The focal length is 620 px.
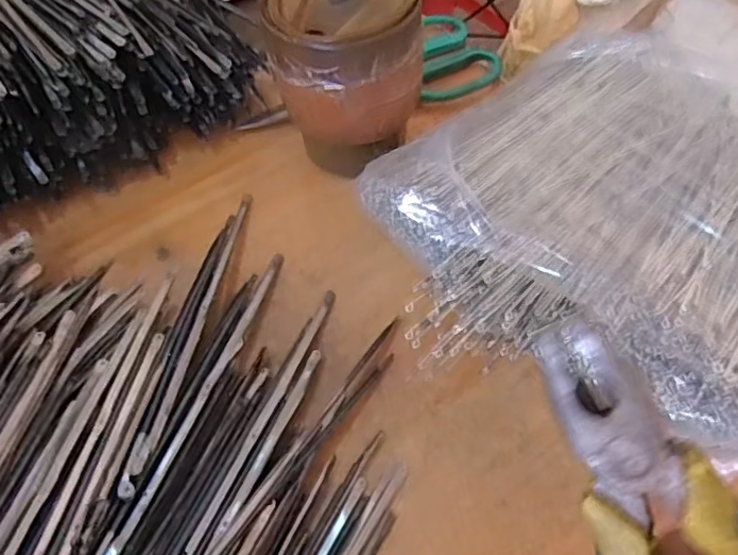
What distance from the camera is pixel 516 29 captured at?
16.80 inches

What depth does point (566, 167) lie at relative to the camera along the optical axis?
30.5cm

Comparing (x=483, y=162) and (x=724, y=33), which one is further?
(x=724, y=33)

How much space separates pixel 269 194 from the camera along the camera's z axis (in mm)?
394

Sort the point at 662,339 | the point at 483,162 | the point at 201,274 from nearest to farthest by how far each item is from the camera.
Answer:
the point at 662,339 → the point at 483,162 → the point at 201,274

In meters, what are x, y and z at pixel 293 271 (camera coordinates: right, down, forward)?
(-0.043, -0.004, 0.359)

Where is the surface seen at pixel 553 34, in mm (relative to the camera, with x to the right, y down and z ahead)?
(129, -169, 418)

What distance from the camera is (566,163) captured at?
0.31 metres

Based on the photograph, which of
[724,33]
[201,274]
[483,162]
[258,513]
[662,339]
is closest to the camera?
[662,339]

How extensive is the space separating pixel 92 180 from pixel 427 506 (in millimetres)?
279

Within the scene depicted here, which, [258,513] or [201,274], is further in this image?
[201,274]

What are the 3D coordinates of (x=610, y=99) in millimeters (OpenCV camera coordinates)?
(130, -96, 325)

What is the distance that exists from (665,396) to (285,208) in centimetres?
24.0

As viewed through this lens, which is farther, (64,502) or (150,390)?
(150,390)

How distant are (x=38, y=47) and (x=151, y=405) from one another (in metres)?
0.21

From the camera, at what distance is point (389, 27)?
1.026 ft

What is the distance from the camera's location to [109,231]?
384 millimetres

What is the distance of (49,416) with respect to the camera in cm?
27.9

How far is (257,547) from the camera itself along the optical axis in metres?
0.27

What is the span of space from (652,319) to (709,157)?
0.363ft

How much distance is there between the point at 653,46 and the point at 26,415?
46.7 cm

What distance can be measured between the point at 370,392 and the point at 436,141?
5.22 inches

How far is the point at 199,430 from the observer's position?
11.39 inches
